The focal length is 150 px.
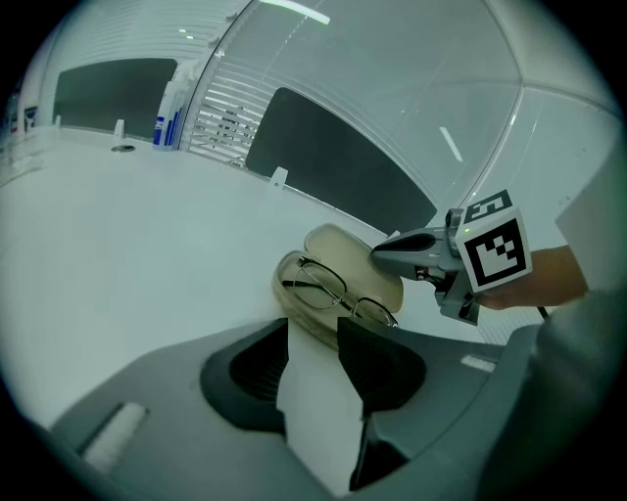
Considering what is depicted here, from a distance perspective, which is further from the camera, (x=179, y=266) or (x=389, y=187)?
(x=389, y=187)

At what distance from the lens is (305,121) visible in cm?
31.2

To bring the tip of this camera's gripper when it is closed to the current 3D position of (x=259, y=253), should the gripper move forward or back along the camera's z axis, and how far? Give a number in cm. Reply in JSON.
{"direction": "forward", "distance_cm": 6.6}

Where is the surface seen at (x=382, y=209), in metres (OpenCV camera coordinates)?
(0.259, -0.141, 0.527)

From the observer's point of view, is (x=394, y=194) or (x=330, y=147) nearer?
(x=330, y=147)

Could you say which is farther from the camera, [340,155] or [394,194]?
[394,194]

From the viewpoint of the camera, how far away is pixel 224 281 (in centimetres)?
12.8

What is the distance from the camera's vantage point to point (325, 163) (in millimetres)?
392

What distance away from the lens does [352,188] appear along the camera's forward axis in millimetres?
453

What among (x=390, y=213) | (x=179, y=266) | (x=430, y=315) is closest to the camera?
(x=179, y=266)

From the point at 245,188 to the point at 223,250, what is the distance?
0.659 feet

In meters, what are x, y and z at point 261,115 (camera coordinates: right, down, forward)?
(-0.137, -0.335, 0.293)

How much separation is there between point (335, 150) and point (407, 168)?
316 mm

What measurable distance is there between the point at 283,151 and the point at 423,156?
21.04 inches

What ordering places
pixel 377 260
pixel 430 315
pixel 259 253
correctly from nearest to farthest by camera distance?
pixel 259 253
pixel 377 260
pixel 430 315

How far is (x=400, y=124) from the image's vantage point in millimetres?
374

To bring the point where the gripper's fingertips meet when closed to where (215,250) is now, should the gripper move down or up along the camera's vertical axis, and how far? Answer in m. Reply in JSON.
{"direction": "up", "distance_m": 0.049}

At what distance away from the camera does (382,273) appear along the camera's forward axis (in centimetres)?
20.5

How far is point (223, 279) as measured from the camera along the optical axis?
0.422ft

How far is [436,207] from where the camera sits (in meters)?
0.585

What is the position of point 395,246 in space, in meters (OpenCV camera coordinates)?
(0.118, -0.001, 0.201)

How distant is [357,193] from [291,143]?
25.7 cm

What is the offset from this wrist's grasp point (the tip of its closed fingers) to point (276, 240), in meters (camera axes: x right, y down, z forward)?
(-0.063, -0.063, 0.102)

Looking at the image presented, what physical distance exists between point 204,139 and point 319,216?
397 millimetres

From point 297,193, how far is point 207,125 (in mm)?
331

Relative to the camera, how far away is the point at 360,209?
509 mm

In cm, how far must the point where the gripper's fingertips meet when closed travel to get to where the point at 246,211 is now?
20.1
